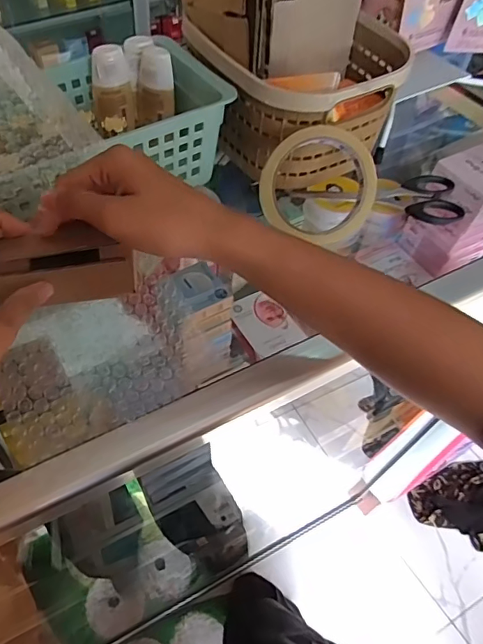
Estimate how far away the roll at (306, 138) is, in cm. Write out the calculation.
Edge pixels: (327, 125), (327, 249)
Real size ~ 10.4 cm
Size in the image = 249 - 125 = 124 px
Focal length ~ 480 px
Distance from the camera = focal length * real size / size in the image = 480 * 10.4 / 124 = 40.3 cm
